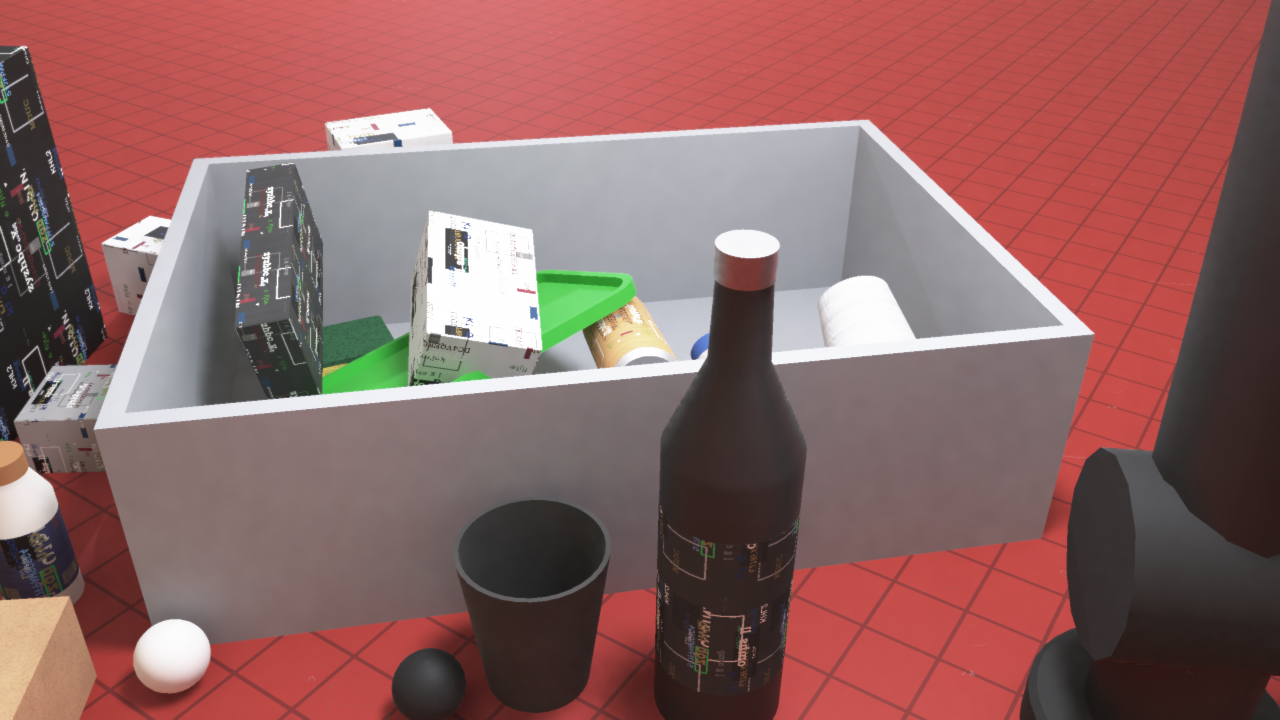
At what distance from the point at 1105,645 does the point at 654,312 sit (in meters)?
0.591

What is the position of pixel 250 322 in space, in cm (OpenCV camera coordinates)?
(-26.5, -2.6, 76.8)

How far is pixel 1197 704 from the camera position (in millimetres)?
574

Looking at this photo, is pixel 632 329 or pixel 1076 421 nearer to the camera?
pixel 632 329

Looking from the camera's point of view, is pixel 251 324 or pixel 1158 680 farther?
pixel 251 324

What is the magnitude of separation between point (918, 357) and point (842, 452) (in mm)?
80

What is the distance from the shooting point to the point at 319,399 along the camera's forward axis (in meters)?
0.645

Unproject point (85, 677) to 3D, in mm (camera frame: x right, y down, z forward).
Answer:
(-330, 189, 671)

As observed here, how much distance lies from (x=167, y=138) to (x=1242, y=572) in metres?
1.345

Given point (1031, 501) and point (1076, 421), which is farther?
point (1076, 421)

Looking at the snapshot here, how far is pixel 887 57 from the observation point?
179.4 cm

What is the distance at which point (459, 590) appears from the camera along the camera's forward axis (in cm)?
72.8

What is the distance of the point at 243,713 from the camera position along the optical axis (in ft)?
2.186

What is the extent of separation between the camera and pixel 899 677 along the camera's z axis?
696 millimetres

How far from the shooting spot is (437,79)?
5.489 feet

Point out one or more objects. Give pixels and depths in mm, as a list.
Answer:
- bottle (729,507): 560 mm
- box (281,284): 792 mm

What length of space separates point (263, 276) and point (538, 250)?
0.301 m

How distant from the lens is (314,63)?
5.681 feet
